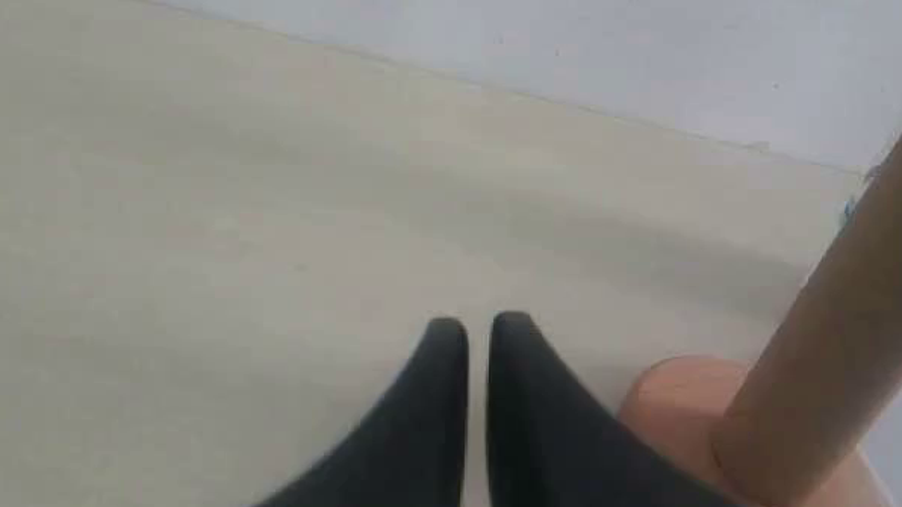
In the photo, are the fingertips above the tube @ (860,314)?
no
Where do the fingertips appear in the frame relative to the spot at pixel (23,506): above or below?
above
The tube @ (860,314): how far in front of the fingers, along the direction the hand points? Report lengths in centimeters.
~13 cm
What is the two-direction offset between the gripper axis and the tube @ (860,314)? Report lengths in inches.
right 5 in / down 2 in
